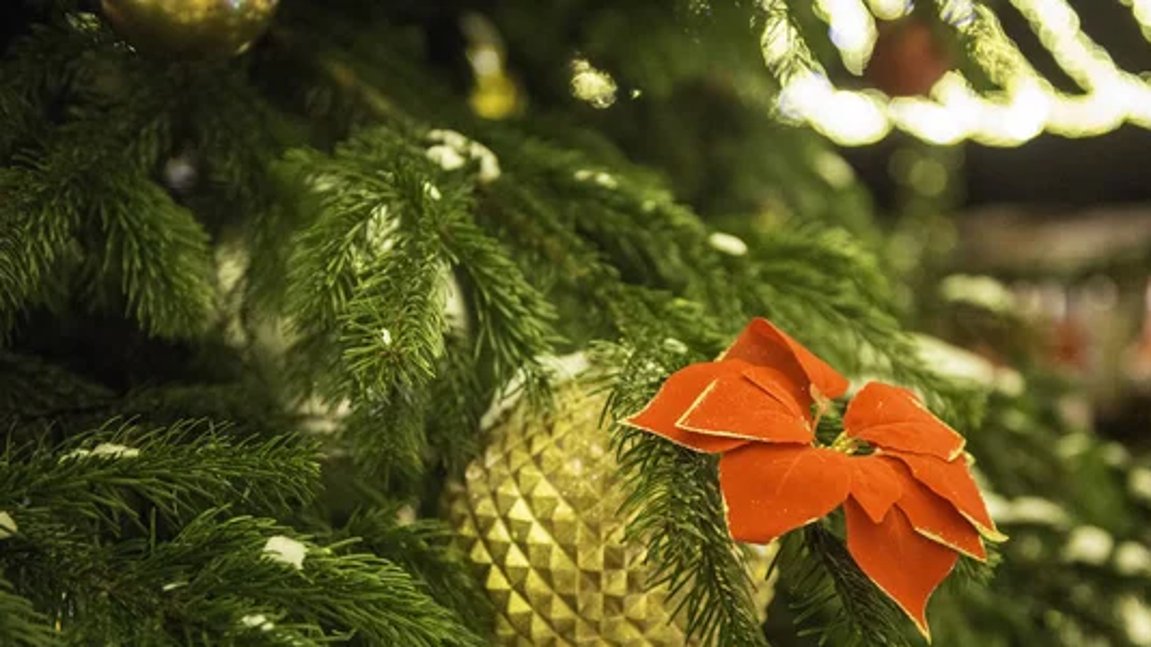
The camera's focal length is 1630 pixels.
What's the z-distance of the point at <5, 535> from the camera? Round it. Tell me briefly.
Maybe 18 inches.
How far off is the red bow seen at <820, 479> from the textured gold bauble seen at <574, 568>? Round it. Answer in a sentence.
My estimate is 3 inches.
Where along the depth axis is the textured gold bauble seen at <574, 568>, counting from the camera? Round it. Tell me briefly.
About 19 inches from the camera.
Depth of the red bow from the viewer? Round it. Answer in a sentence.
The camera is 18 inches from the red bow.
